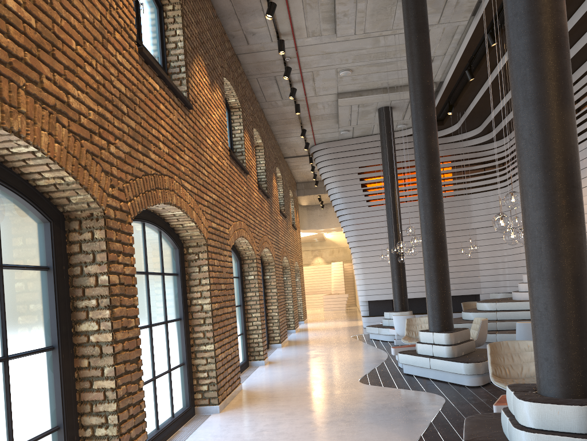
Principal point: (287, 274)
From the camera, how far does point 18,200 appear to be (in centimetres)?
335

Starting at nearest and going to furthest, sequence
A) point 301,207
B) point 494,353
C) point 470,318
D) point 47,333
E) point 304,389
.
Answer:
point 47,333 → point 494,353 → point 304,389 → point 470,318 → point 301,207

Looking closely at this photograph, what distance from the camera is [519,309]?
10.2 meters

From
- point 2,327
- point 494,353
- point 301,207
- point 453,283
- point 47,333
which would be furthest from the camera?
point 301,207

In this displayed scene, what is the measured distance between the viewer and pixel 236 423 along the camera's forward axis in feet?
19.6

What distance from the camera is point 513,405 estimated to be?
3.48 meters

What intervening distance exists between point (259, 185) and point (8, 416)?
8748 mm

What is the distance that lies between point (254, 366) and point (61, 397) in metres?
6.87

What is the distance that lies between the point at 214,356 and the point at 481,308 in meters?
6.65

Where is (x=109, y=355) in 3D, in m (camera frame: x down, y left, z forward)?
(0.60, 1.32, 3.75)

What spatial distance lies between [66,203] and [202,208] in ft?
9.47

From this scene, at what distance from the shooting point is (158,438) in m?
5.28

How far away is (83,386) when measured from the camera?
3756mm

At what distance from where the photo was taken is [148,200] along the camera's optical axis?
4.65 m

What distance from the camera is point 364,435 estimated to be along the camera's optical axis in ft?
16.8

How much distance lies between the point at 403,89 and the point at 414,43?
4541 mm

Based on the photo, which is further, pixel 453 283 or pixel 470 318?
pixel 453 283

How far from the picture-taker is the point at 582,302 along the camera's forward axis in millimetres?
3245

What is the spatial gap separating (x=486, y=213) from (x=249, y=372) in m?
9.28

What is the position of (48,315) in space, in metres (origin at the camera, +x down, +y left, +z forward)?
(0.29, 1.70, 3.59)

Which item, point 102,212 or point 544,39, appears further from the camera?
point 102,212

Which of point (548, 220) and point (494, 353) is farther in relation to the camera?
point (494, 353)

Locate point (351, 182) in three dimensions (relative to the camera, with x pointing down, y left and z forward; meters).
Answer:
(-2.98, -2.05, 16.35)
